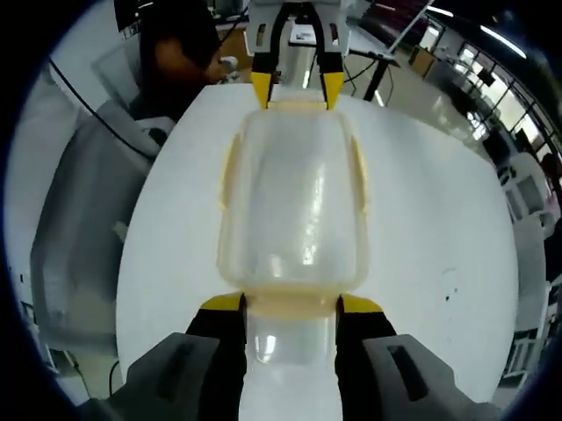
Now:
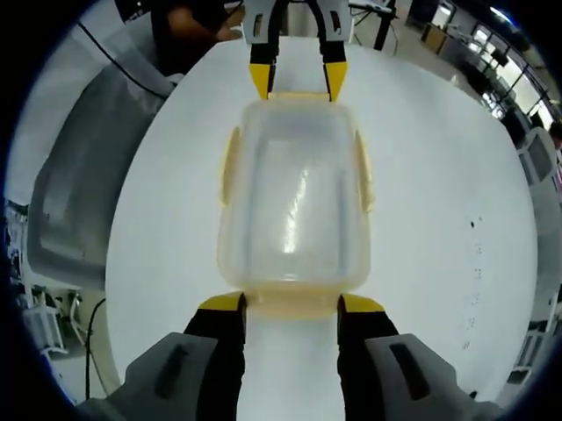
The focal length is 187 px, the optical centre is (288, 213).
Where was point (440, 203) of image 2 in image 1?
[417, 290]
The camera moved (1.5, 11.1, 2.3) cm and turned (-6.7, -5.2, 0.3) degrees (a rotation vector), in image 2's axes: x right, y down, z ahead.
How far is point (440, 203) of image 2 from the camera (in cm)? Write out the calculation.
In image 1: (417, 290)
Lens distortion: too large to triangulate
Depth by eye ~ 20.1 cm
